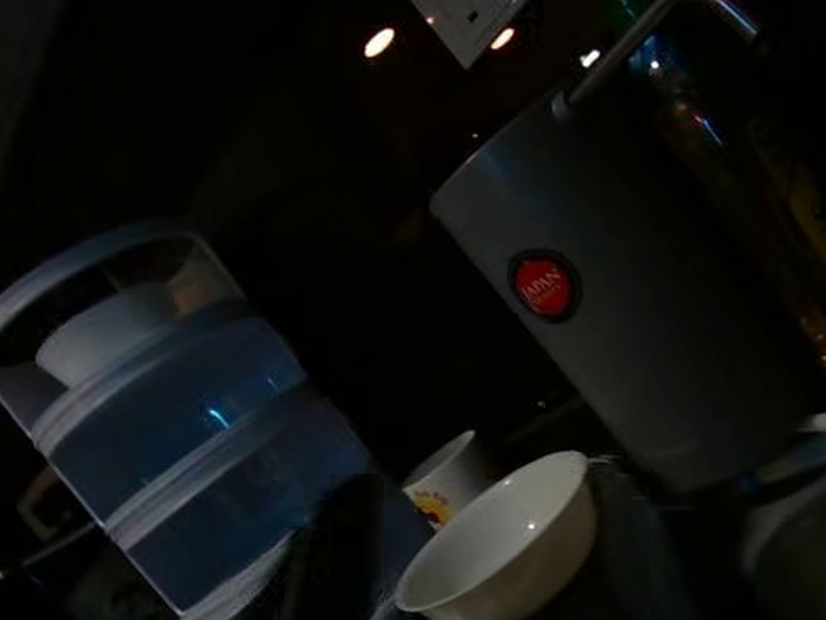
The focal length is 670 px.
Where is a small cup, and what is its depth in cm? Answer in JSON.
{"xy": [447, 481], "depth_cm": 59.1}
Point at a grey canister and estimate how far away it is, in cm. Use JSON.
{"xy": [629, 313], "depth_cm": 38.9}
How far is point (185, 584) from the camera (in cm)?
61.2
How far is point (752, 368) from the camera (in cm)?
39.6
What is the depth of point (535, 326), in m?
0.42
